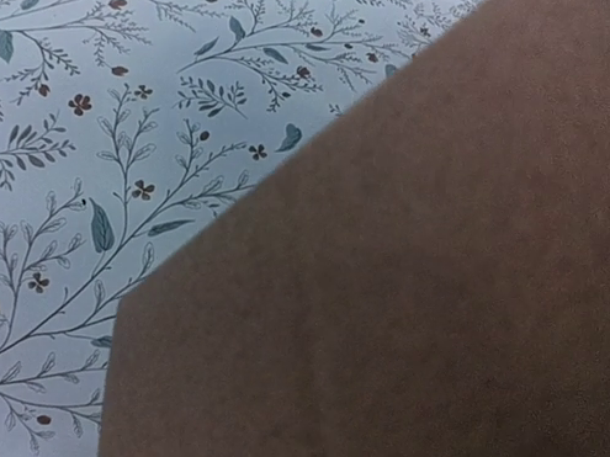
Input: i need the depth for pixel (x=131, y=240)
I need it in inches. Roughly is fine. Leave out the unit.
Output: 9
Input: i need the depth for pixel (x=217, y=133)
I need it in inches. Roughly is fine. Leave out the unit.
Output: 11
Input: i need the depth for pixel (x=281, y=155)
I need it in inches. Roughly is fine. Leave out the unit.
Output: 11
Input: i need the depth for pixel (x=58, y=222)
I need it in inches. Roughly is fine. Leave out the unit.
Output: 9
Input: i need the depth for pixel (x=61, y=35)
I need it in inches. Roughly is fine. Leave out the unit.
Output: 10
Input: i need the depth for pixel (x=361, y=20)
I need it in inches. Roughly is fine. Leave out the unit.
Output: 15
